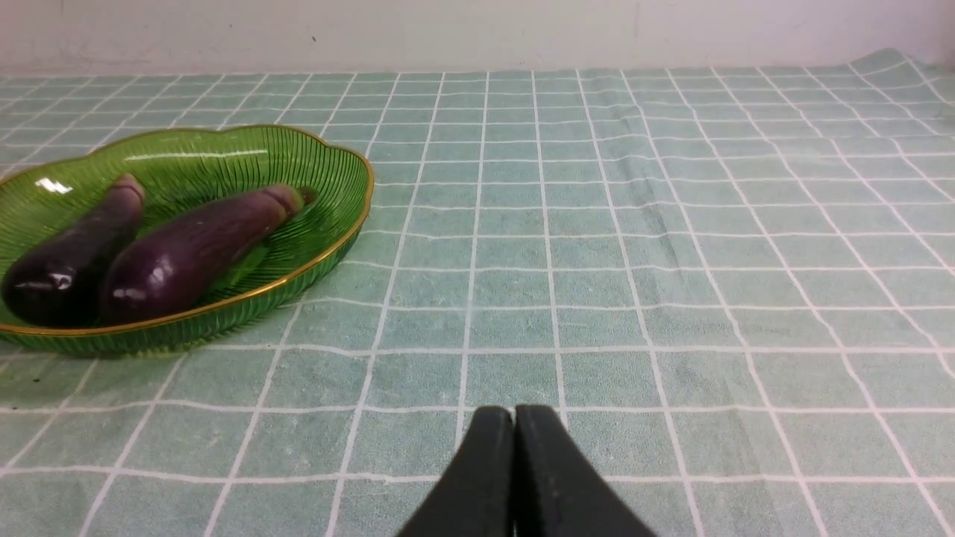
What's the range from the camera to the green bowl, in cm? 50.2
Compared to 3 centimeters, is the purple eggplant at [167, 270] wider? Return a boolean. true
